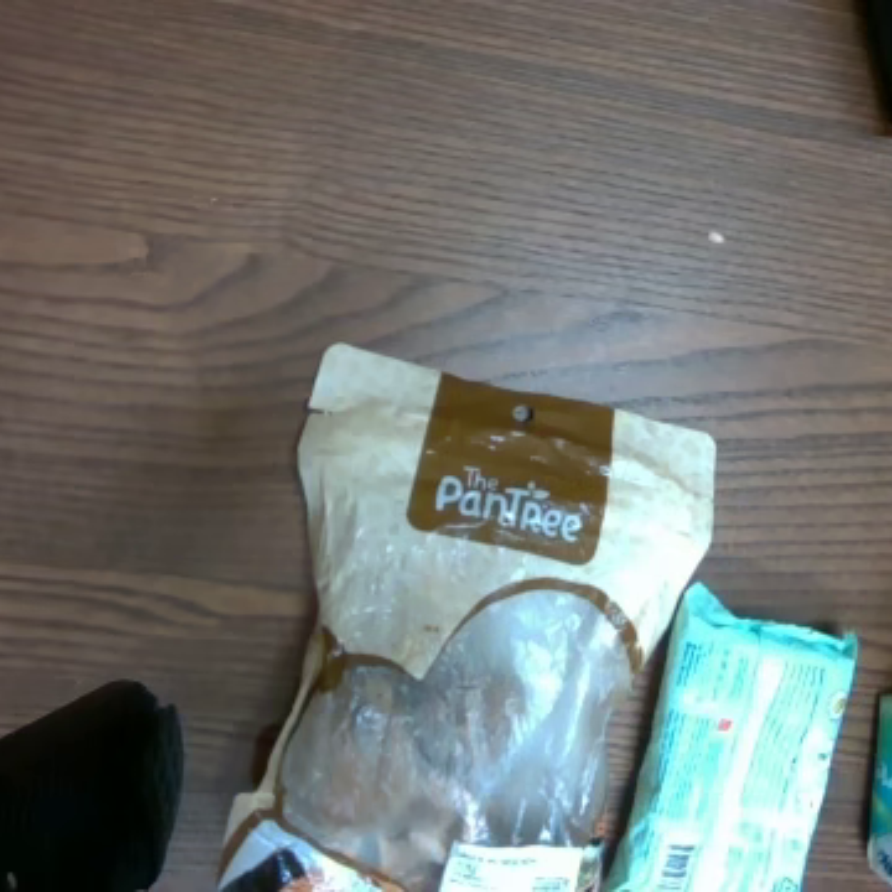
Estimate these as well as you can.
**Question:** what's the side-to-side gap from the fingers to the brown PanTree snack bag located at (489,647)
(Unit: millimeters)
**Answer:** Should be 22 mm left.

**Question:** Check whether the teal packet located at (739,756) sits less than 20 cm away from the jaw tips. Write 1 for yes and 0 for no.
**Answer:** 0

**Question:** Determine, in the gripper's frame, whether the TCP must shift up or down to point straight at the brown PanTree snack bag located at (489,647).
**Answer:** It's down.

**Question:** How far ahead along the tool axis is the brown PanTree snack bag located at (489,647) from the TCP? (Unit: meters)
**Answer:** Approximately 0.151 m.

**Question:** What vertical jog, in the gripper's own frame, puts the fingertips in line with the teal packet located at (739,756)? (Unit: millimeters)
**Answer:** Move the gripper 169 mm down.

